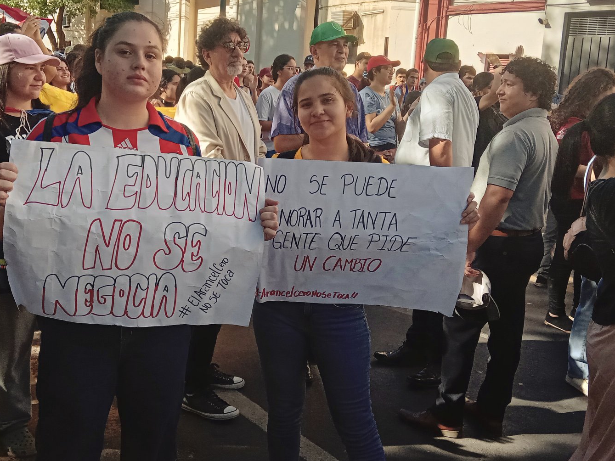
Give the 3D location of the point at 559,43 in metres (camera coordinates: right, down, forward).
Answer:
(5.26, -3.93, 14.00)

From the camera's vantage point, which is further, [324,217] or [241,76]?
[241,76]

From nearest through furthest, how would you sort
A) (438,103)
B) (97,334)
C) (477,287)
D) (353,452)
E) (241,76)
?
(97,334), (353,452), (477,287), (438,103), (241,76)

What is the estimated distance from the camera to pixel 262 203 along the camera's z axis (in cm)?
234

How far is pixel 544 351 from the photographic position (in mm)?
5105

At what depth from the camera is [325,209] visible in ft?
8.43

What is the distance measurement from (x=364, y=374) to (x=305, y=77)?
1.19 m

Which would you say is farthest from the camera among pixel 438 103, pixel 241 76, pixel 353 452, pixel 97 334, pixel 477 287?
pixel 241 76

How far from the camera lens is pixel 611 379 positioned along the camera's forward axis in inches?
100

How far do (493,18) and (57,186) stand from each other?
14.8 metres

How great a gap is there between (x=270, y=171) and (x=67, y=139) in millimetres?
742

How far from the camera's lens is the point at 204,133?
139 inches

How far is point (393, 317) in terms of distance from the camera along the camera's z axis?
558 centimetres

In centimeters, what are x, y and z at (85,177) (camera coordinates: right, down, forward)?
(-71, -17, 209)

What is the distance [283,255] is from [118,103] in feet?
2.71

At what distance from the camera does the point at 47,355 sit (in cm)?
214

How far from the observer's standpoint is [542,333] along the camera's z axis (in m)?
5.49

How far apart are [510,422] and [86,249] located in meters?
2.82

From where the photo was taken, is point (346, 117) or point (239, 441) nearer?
point (346, 117)

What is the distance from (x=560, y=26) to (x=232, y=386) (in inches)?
494

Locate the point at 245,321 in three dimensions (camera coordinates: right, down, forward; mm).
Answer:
(-213, 310, 2313)

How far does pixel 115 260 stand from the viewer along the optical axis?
6.95 ft

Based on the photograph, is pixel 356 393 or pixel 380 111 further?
pixel 380 111
